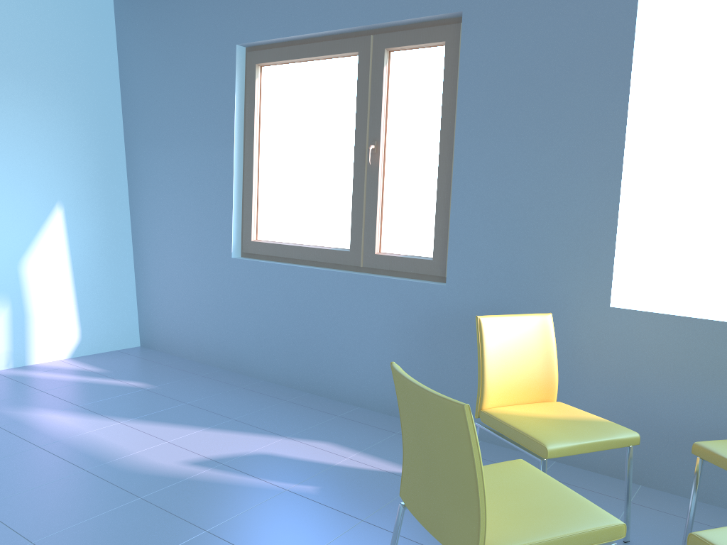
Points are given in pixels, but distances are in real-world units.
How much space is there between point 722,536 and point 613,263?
1317 millimetres

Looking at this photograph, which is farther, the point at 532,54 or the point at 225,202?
the point at 225,202

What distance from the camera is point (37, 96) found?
3.92 metres

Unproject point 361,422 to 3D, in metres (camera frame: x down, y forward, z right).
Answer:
(0.75, 3.14, -0.01)

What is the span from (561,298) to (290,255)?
1.61 metres

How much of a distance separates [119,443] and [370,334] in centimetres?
130

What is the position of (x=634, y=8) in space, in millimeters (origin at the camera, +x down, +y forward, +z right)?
(-1031, 2455, 1056)

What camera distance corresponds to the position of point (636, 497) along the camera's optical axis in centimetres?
246

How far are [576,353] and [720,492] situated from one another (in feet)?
2.38

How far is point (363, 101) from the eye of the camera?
3284 mm

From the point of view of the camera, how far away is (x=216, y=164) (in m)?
3.88

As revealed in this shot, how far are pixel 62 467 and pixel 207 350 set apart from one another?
1.59 meters

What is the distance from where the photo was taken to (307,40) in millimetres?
3498

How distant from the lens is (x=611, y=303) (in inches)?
102

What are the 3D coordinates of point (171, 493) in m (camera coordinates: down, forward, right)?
(0.81, 2.31, -0.71)

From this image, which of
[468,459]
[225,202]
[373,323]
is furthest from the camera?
[225,202]

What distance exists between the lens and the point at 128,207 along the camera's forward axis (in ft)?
14.5

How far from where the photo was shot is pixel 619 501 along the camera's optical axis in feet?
7.91

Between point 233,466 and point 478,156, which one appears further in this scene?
point 478,156

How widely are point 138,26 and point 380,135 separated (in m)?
2.11

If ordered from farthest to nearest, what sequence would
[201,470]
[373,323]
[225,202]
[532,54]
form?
[225,202]
[373,323]
[532,54]
[201,470]

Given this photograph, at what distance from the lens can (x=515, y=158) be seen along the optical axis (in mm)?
2775
